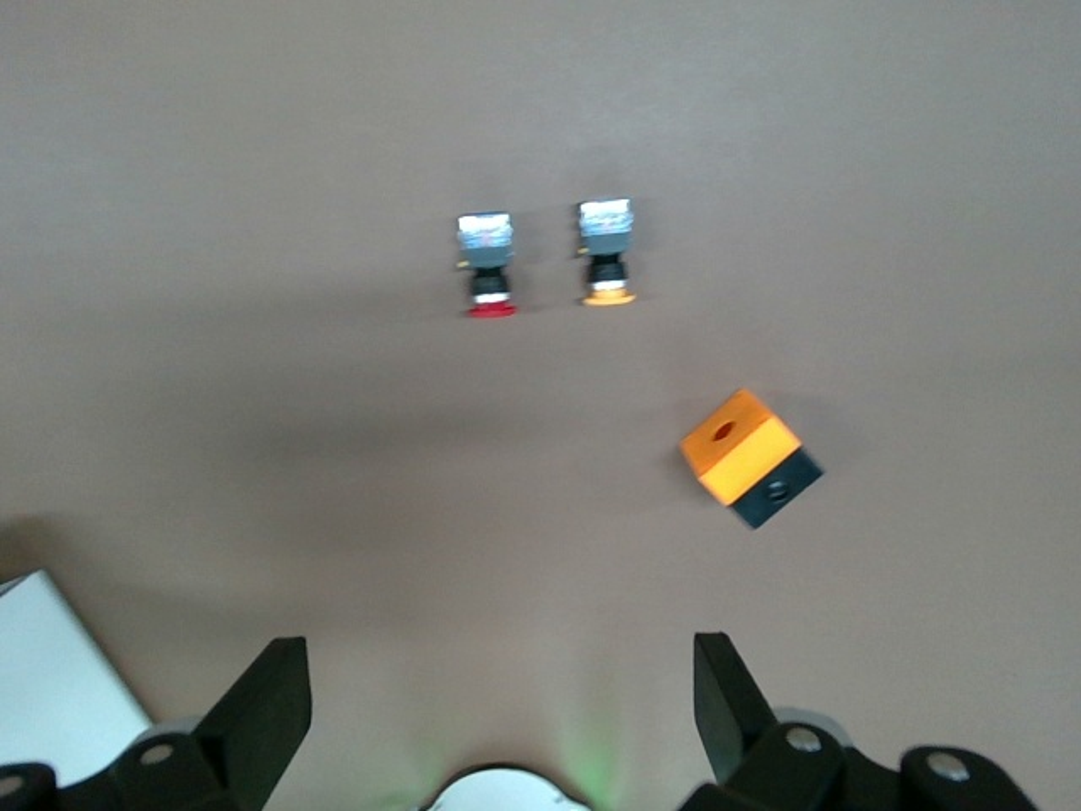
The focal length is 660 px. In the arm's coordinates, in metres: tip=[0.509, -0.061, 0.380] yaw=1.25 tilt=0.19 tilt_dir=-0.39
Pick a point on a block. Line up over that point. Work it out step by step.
Block: at (745, 455)
Spot straight below the gripper: (531, 340)
Error right in the image ≈ 0.160 m
Error up in the image ≈ -0.074 m
Image right, in the arm's axes = (cos(yaw), sin(yaw)) = (cos(1.25), sin(1.25)) = (0.315, 0.949)
Image up, in the arm's axes = (-sin(yaw), cos(yaw)) = (-0.949, 0.315)
Move = error right * image right + error up * image up = 0.160 * (0.315, 0.949) + (-0.074) * (-0.949, 0.315) = (0.121, 0.129) m
Target = tip + move = (0.509, -0.061) + (0.121, 0.129) = (0.630, 0.068) m
Length of the move = sqrt(0.121^2 + 0.129^2) = 0.177 m
Lined up already (within 0.02 m)? 0.177 >= 0.02, so no
